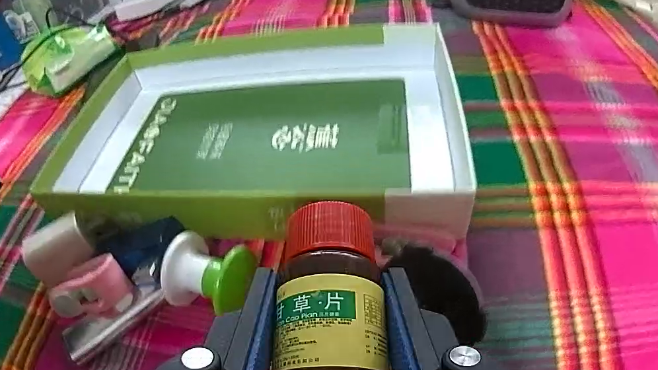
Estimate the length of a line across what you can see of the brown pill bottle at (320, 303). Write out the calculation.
Physical span ≈ 2.7 cm
Opposite edges: (277, 303), (383, 303)
Span in pixels = 383 - 277 = 106 px
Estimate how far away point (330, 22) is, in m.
0.37
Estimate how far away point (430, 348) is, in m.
0.08
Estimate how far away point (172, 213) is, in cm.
18.7
